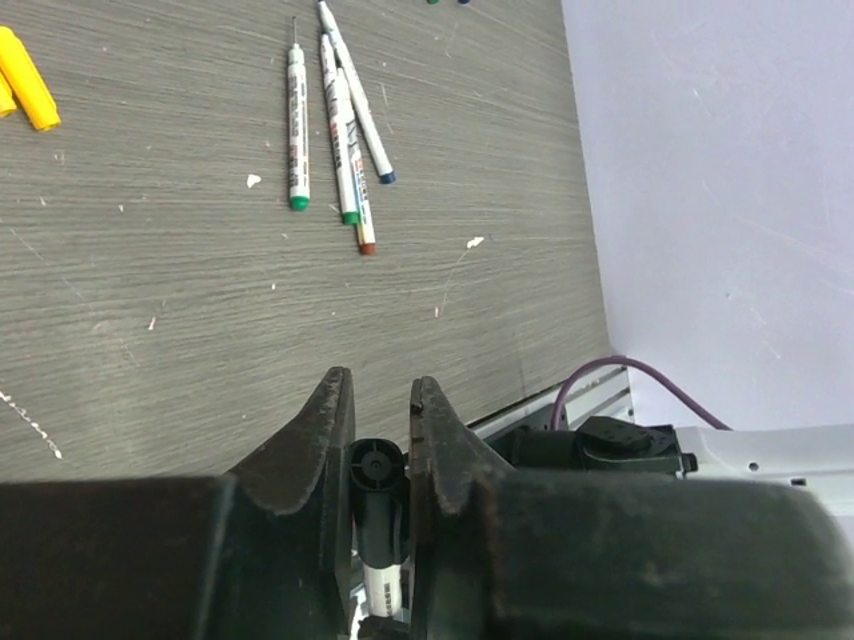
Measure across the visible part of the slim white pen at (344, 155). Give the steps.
Actual size: about 12.3 cm
Opposite edges: (330, 45), (354, 224)
Size in pixels = sqrt((354 - 330)^2 + (224 - 45)^2) = 181 px
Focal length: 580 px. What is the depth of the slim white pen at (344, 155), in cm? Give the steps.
Depth = focal length * actual size / size in pixels = 580 * 12.3 / 181 = 39.4 cm
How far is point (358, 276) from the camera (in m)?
0.395
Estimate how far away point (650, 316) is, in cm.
71.2
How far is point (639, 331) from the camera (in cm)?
72.5
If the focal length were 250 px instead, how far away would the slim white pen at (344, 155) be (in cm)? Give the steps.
Depth = focal length * actual size / size in pixels = 250 * 12.3 / 181 = 17.0 cm
